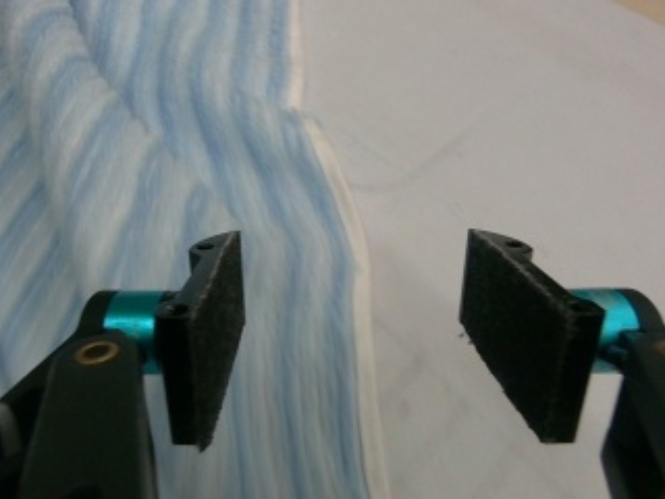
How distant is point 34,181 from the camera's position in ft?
0.591

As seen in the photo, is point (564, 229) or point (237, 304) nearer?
point (237, 304)

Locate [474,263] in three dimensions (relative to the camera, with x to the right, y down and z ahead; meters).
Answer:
(0.030, 0.003, 0.099)

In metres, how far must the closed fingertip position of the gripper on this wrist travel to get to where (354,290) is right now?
0.056

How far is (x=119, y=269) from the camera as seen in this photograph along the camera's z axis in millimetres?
159

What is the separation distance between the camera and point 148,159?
0.613 ft

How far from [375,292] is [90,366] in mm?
119

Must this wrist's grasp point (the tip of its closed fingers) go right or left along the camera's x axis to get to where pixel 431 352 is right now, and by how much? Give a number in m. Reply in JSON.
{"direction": "right", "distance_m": 0.032}

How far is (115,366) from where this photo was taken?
0.198ft

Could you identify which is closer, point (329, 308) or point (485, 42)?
point (329, 308)

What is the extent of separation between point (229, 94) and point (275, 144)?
38mm

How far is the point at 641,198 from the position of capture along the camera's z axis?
203 mm

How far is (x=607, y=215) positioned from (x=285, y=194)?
0.447 feet

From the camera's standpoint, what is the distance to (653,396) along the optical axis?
5.9 cm

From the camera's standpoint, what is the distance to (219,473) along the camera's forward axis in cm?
13.3

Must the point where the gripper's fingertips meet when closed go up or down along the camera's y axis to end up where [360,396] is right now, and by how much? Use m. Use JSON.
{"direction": "down", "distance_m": 0.040}

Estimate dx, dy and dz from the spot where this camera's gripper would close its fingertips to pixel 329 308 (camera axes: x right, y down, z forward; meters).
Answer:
(-0.004, 0.013, 0.051)

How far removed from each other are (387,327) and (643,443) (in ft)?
0.333

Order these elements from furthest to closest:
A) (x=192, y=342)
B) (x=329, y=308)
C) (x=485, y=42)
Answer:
(x=485, y=42)
(x=329, y=308)
(x=192, y=342)

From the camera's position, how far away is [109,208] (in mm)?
170

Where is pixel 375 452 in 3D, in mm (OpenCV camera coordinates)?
(13, 63, 140)

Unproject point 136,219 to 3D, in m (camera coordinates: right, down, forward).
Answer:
(-0.076, -0.012, 0.171)

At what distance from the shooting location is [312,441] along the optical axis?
0.459ft

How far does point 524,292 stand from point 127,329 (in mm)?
68

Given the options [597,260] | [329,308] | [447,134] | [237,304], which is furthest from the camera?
[447,134]

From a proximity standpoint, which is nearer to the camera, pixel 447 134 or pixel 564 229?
pixel 564 229

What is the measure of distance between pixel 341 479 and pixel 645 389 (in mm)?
98
